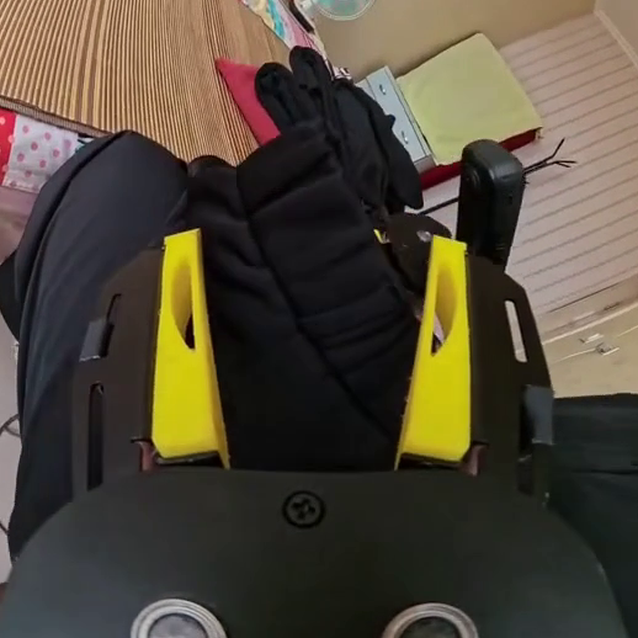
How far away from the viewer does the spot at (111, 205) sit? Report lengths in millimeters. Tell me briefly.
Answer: In this image, the depth of the spot at (111, 205) is roughly 323 mm.
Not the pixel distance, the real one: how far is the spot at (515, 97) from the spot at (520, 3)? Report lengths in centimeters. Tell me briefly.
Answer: The Euclidean distance from the spot at (515, 97) to the spot at (520, 3) measures 95.6 cm.
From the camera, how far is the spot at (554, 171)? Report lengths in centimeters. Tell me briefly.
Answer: The distance from the camera to the spot at (554, 171) is 248.2 cm.
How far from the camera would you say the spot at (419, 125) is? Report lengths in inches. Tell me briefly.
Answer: Seen from the camera, the spot at (419, 125) lies at a depth of 102.5 in.
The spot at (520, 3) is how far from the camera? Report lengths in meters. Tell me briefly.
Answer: The spot at (520, 3) is at a depth of 1.864 m.
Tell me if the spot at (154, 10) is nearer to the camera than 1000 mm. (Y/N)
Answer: Y
